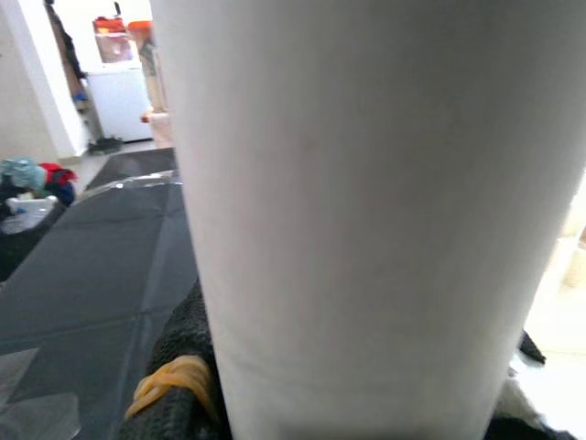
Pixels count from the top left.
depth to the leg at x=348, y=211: 0.043 meters.
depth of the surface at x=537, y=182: 0.044 meters.
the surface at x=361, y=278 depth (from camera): 0.047 meters.
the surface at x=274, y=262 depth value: 0.049 meters.
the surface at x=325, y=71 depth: 0.038 meters.
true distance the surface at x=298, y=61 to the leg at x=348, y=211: 0.017 meters.
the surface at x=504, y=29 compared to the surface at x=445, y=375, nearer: The surface at x=504, y=29.
